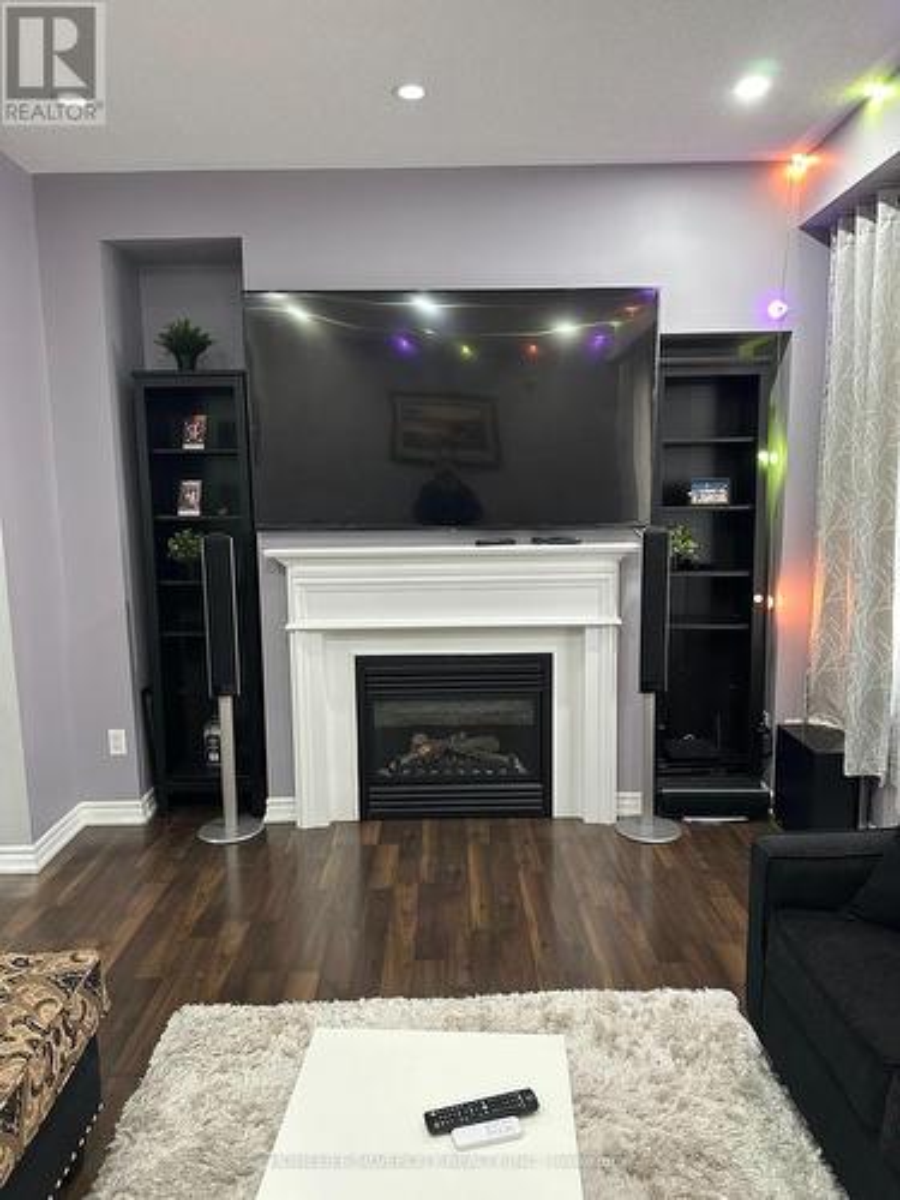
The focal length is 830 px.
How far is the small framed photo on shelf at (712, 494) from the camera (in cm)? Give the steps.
Opposite edges: (688, 492), (731, 492)
Actual span across the view ≈ 19.8 cm
Apparent span = 731 − 688 = 43 px
Distance = focal length × actual span / apparent span = 830 × 19.8 / 43 = 382.2 cm
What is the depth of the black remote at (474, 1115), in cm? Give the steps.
Opposite edges: (425, 1126), (538, 1099)
Actual span across the view ≈ 20.6 cm
Apparent span = √((538 − 425)² + (1126 − 1099)²) = 116 px
Distance = focal length × actual span / apparent span = 830 × 20.6 / 116 = 147.4 cm
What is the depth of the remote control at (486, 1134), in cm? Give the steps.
Opposite edges: (452, 1142), (522, 1127)
Actual span across the view ≈ 12.4 cm
Apparent span = √((522 − 452)² + (1142 − 1127)²) = 72 px
Distance = focal length × actual span / apparent span = 830 × 12.4 / 72 = 142.9 cm
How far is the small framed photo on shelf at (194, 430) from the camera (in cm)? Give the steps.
Opposite edges: (195, 414), (195, 450)
Actual span across the view ≈ 16.7 cm
Apparent span = 450 − 414 = 36 px
Distance = focal length × actual span / apparent span = 830 × 16.7 / 36 = 385.0 cm
